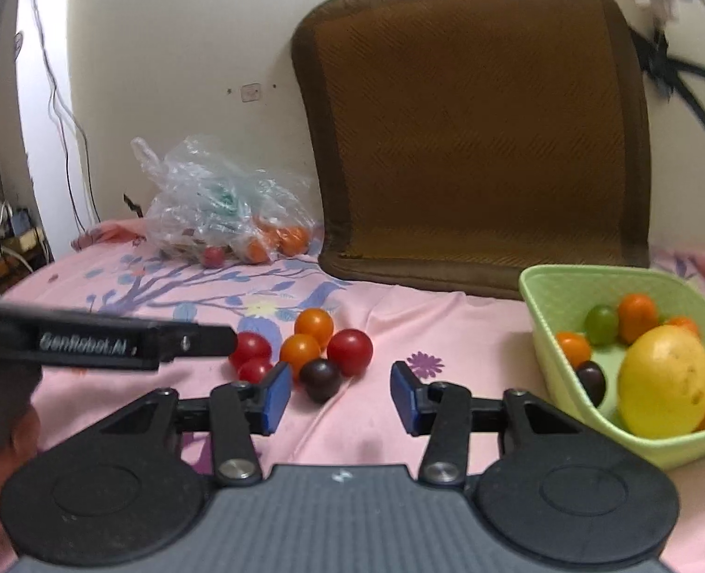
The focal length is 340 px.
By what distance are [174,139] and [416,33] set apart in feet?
1.358

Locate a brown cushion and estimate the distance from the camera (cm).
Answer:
(477,141), 31.7 cm

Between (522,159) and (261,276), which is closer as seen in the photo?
(522,159)

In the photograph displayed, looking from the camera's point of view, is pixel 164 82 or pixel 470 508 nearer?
pixel 470 508

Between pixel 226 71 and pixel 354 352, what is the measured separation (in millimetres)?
430

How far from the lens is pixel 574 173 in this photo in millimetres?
287

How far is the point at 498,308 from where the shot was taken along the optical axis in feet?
0.915

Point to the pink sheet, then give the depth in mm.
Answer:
(463, 323), 265 mm

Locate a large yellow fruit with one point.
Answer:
(664, 381)

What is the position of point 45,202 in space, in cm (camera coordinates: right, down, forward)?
(-71.9, -19.8, 55.8)

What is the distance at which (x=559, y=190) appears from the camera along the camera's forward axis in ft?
0.989

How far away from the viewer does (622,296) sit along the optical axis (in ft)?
0.723

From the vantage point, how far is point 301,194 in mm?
439

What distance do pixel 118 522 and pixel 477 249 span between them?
14.64 inches

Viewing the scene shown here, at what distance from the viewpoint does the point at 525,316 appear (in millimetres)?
266

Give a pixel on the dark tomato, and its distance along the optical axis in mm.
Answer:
(321,379), 195 mm

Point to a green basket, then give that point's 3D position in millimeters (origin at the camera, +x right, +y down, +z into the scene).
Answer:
(560, 286), at (159, 0, 231)

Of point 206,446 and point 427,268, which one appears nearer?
point 206,446

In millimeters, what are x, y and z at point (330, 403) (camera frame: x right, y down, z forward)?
(-12, 69, 196)

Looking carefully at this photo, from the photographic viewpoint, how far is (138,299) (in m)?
0.342

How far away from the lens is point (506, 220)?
0.340 metres

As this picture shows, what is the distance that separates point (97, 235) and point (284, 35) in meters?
0.537
